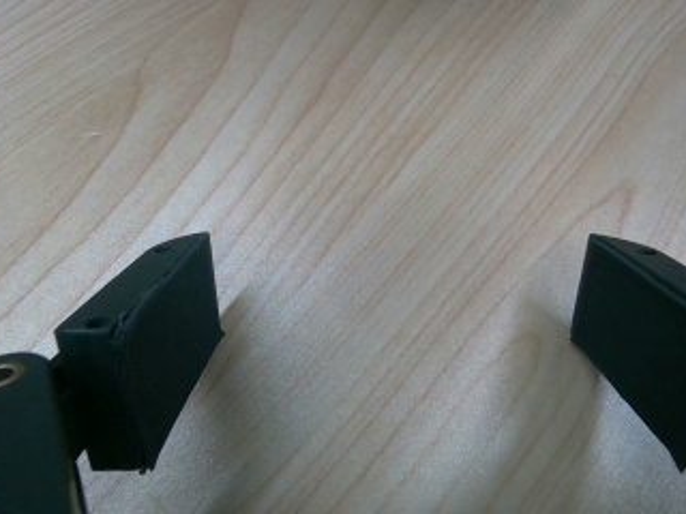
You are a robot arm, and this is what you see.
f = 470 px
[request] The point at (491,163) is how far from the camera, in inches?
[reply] 4.8 in.
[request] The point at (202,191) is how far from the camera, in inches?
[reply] 4.7 in.
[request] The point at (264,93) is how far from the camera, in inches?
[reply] 5.2 in.
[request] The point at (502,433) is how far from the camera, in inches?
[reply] 3.6 in.
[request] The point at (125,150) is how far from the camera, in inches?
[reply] 4.9 in.
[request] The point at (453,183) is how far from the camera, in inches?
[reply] 4.7 in.
